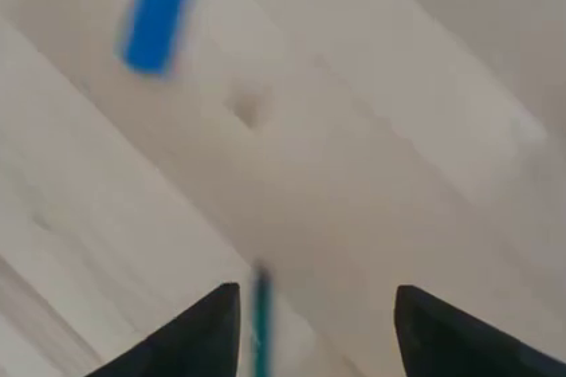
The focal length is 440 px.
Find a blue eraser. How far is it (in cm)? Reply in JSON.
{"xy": [154, 16], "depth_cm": 20.9}
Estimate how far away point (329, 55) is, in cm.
20.2
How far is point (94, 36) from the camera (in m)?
0.215
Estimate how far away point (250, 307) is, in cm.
22.0
